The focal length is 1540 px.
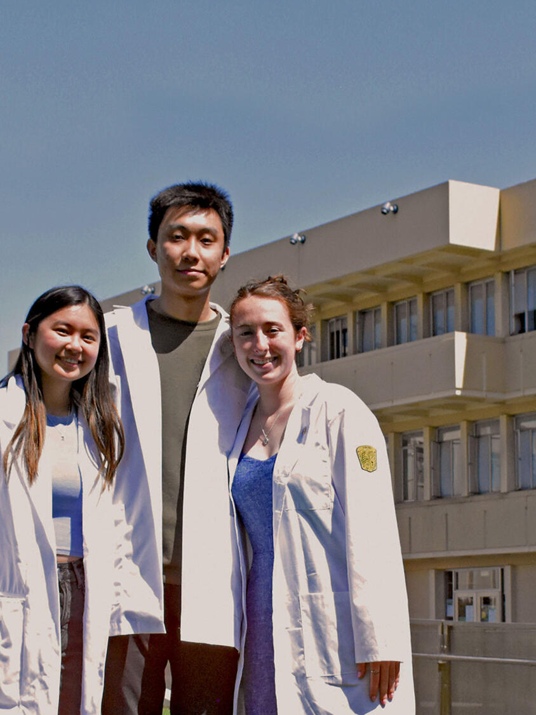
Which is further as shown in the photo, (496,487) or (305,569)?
(496,487)

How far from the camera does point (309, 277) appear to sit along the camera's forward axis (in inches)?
1600

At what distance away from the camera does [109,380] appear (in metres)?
6.44

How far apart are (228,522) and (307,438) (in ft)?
1.60

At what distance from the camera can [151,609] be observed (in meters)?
6.18

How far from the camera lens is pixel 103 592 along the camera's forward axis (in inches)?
236

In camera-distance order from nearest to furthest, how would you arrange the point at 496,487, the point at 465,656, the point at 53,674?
1. the point at 53,674
2. the point at 465,656
3. the point at 496,487

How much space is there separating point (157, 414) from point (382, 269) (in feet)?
107

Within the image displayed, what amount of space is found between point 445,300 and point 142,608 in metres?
33.4

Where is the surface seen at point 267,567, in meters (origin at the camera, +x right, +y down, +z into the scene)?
(0.00, 0.83, 6.10)

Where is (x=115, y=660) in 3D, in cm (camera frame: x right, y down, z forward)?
(-62, 123, 627)

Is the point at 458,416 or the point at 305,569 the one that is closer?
the point at 305,569

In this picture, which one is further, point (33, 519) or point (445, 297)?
point (445, 297)

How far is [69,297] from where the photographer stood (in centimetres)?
615

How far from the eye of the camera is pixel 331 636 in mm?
5894

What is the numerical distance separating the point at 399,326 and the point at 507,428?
5.13 metres

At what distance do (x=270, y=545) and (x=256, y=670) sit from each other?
0.49m

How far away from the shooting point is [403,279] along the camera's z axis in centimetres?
3936

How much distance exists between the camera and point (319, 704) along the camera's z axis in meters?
5.87

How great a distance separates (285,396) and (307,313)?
36 centimetres

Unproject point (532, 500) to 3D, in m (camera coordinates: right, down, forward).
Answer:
(6.01, 3.24, 35.06)

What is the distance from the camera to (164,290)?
677 centimetres

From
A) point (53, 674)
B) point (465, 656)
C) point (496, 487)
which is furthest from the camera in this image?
point (496, 487)
